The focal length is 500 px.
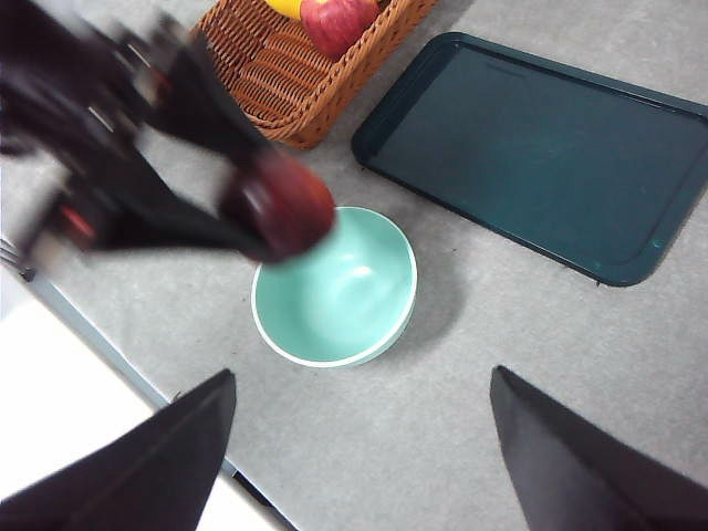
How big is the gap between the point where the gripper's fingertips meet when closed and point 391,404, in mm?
240

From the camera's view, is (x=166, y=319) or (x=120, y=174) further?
(x=166, y=319)

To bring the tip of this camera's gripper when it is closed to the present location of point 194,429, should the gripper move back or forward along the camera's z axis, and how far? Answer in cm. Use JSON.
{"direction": "back", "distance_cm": 2.6}

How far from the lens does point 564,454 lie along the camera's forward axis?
0.09 m

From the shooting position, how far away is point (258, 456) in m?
0.36

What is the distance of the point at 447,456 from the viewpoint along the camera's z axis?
1.074ft

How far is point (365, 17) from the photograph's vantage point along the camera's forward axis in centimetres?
44.4

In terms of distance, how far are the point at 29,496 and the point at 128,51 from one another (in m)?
0.20

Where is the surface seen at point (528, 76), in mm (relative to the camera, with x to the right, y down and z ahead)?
(144, -163, 436)

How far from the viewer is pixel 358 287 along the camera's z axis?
396 mm

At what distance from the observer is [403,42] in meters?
0.50

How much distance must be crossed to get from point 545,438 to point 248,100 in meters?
0.49

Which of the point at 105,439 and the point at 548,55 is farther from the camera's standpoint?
the point at 548,55

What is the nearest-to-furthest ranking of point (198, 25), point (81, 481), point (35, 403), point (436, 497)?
point (81, 481)
point (436, 497)
point (35, 403)
point (198, 25)

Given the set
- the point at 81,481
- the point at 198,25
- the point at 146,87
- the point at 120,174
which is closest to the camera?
the point at 81,481

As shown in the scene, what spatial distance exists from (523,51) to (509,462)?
16.95 inches

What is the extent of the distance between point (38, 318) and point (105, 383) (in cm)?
11.6

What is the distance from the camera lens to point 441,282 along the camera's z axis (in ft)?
1.25

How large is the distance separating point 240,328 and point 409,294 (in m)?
0.16

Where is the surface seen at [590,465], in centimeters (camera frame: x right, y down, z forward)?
(3.5, 3.1, 7.8)

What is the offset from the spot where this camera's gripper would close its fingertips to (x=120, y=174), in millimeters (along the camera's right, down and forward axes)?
(-100, -66, 81)

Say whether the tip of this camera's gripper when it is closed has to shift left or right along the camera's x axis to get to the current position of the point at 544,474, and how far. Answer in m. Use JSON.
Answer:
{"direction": "right", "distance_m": 0.033}

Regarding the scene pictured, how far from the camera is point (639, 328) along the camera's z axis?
32.8 centimetres

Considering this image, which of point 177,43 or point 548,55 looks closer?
point 177,43

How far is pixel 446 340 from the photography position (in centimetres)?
36.1

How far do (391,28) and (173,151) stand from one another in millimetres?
254

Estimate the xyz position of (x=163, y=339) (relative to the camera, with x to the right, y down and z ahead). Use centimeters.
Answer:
(-17.1, 6.4, 42.8)
